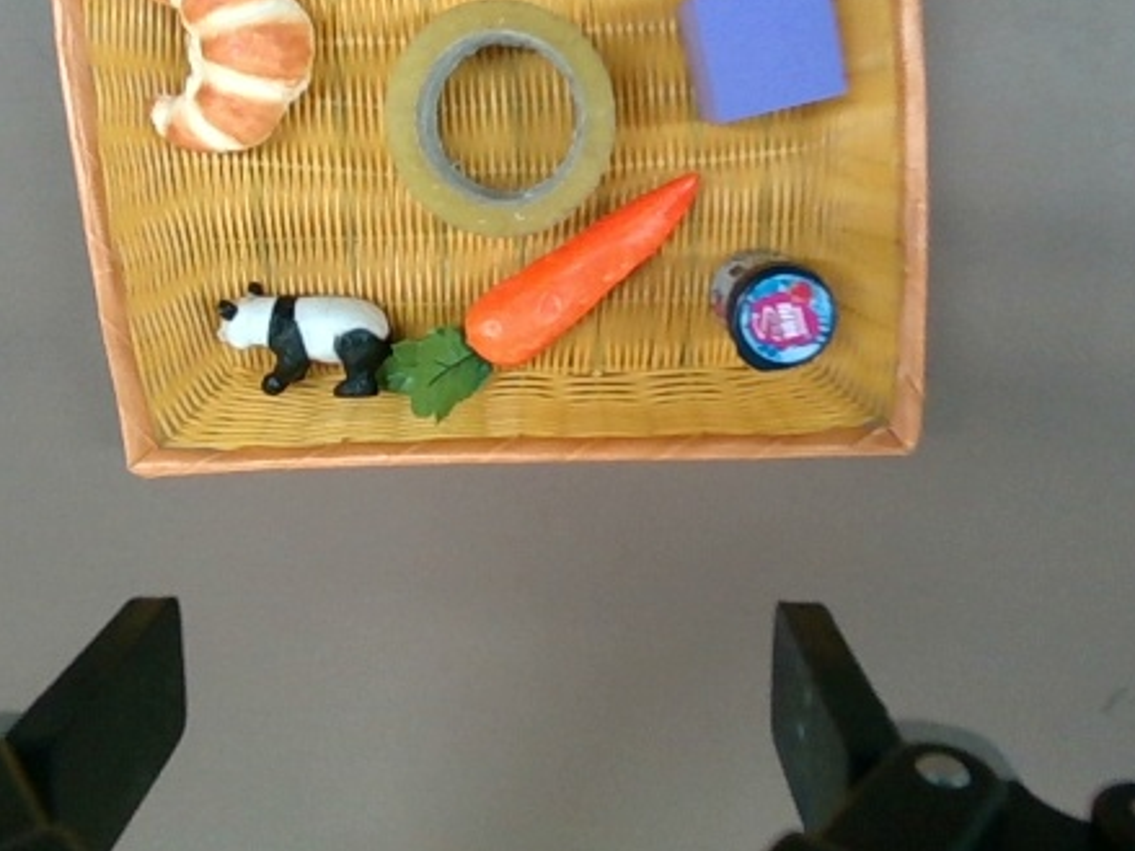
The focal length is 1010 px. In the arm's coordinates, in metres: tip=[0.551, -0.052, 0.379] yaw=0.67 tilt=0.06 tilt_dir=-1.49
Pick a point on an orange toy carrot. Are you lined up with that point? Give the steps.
Orange toy carrot: pixel (528, 309)
Going straight down, the gripper lands at: (545, 307)
Offset right in the image ≈ -0.008 m
Offset up in the image ≈ -0.001 m
Image right, in the arm's axes = (cos(yaw), sin(yaw)) = (cos(0.67), sin(0.67)) = (0.784, 0.621)
Image up, in the arm's axes = (-sin(yaw), cos(yaw)) = (-0.621, 0.784)
Move = offset right × image right + offset up × image up = -0.008 × (0.784, 0.621) + (-0.001) × (-0.621, 0.784) = (-0.006, -0.006) m
Target = tip + move = (0.551, -0.052) + (-0.006, -0.006) = (0.545, -0.058) m
Distance to move = √((-0.006)² + (-0.006)²) = 0.008 m
Lined up (within 0.02 m)? 0.008 < 0.02, so yes
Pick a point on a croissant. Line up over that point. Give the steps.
Croissant: pixel (249, 27)
Going straight down, the gripper lands at: (545, 307)
Offset right in the image ≈ -0.137 m
Offset up in the image ≈ 0.141 m
Image right, in the arm's axes = (cos(yaw), sin(yaw)) = (cos(0.67), sin(0.67)) = (0.784, 0.621)
Image up, in the arm's axes = (-sin(yaw), cos(yaw)) = (-0.621, 0.784)
Move = offset right × image right + offset up × image up = -0.137 × (0.784, 0.621) + 0.141 × (-0.621, 0.784) = (-0.195, 0.025) m
Target = tip + move = (0.551, -0.052) + (-0.195, 0.025) = (0.356, -0.027) m
Distance to move = √((-0.195)² + 0.025²) = 0.197 m
Lined up to begin with (within 0.02 m)? 0.197 ≥ 0.02, so no
